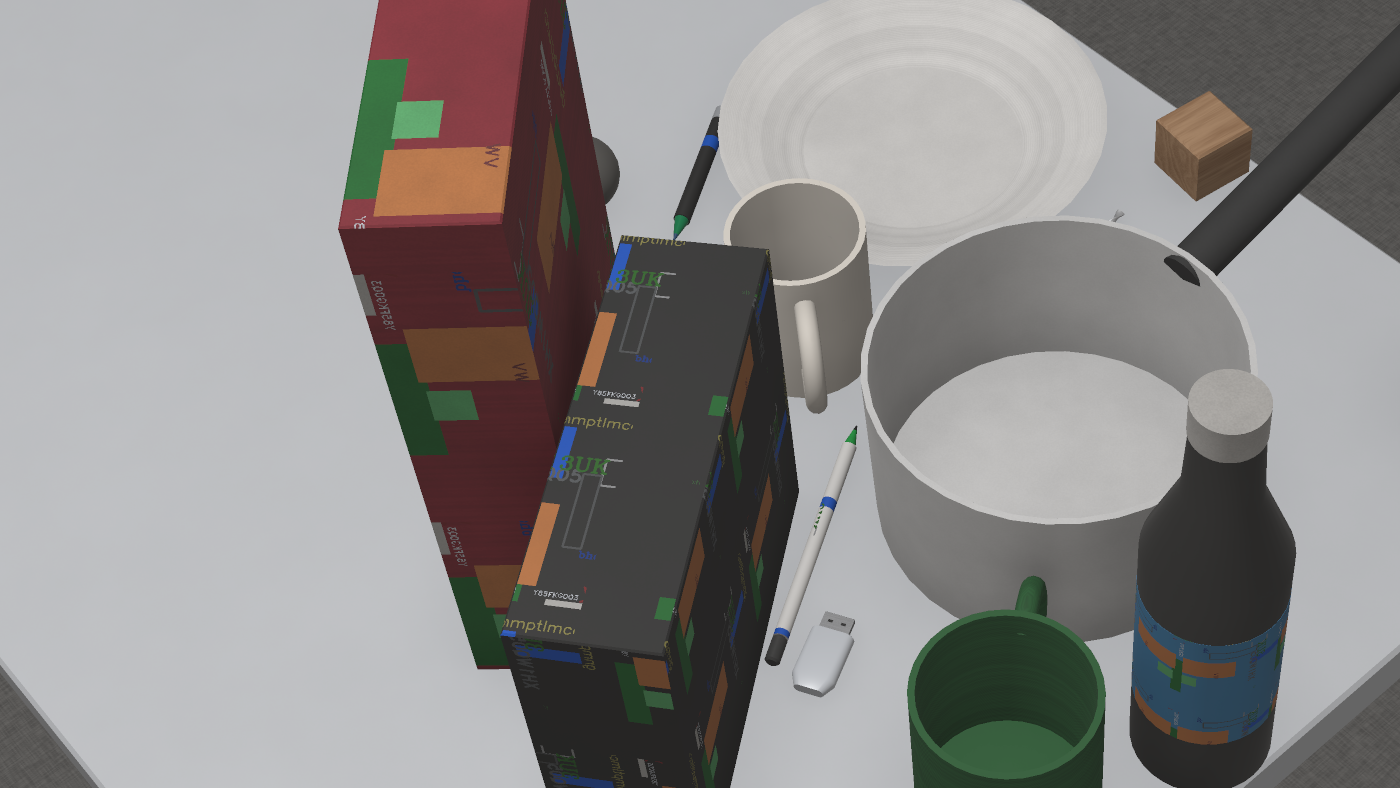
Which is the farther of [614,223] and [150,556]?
[614,223]

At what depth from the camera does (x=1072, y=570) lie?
1113 millimetres

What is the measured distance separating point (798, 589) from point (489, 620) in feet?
0.462

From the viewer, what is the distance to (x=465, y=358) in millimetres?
1004

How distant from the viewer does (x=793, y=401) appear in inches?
49.57

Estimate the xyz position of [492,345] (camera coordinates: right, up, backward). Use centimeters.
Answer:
(-7.9, 1.8, -99.7)

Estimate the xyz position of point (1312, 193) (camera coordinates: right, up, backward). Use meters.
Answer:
(0.506, 0.166, -2.177)

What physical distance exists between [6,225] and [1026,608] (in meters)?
0.608

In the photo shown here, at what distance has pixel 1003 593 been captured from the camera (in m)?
1.138

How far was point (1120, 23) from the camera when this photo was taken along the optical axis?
7.613 ft

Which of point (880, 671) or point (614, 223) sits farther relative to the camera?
point (614, 223)

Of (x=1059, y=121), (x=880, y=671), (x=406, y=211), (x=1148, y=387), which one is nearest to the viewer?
(x=406, y=211)

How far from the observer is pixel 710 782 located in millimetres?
1088

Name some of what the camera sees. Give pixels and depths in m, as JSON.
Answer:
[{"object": "mug", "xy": [1007, 702], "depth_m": 1.124}, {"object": "box", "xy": [477, 267], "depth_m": 0.961}]

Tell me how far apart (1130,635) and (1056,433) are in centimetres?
11.3

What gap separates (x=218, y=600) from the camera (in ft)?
4.008

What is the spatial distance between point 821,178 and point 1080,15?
1053mm

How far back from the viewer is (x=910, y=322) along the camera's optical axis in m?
1.197
